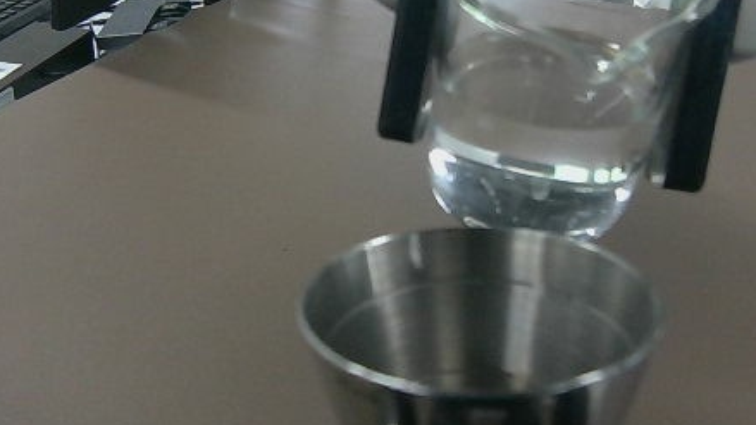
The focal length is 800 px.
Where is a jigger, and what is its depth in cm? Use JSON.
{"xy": [483, 353], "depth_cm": 11.6}
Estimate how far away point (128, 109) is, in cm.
78.7
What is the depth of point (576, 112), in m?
0.14
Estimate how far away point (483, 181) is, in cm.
16.0
